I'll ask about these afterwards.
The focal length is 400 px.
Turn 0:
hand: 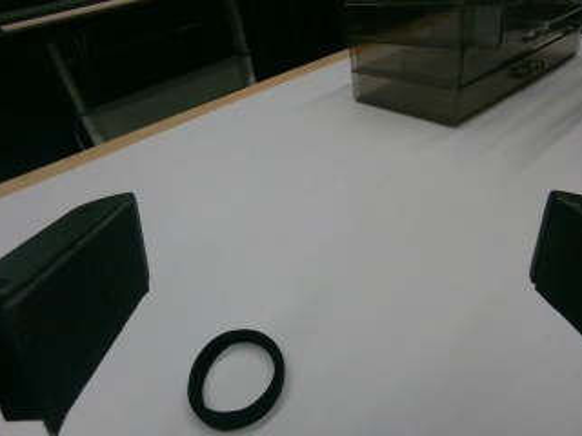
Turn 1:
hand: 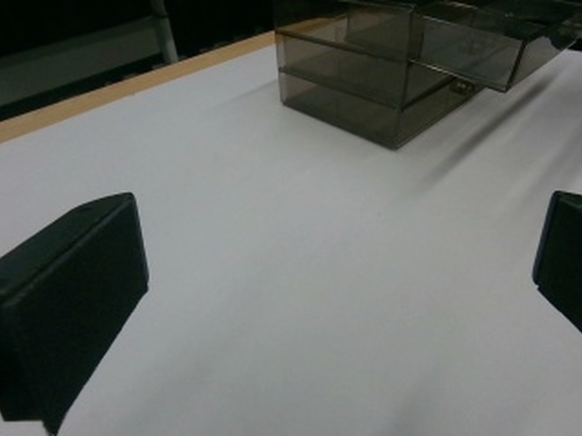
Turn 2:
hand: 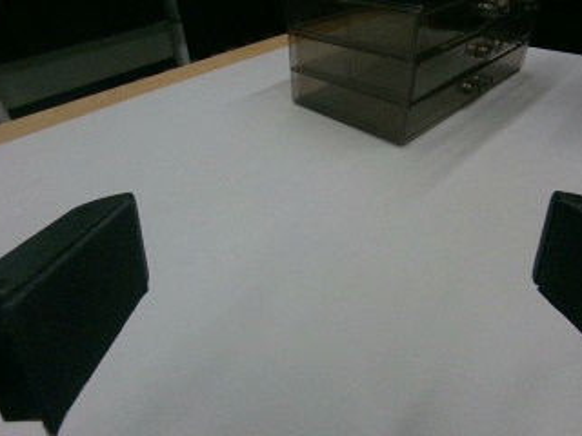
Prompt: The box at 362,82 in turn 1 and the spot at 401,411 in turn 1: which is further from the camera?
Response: The box at 362,82 in turn 1

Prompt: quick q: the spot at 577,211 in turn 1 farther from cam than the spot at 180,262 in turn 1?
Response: Nope

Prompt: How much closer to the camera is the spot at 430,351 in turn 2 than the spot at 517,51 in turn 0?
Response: 0.181 metres

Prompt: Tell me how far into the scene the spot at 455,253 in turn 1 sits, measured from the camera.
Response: 0.227 metres

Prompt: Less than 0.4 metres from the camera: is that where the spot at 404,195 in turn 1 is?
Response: Yep

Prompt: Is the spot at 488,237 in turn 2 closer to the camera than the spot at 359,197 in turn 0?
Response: Yep

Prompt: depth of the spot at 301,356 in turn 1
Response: 0.185 metres

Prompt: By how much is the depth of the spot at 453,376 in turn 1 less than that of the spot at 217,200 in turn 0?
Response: 0.155 metres

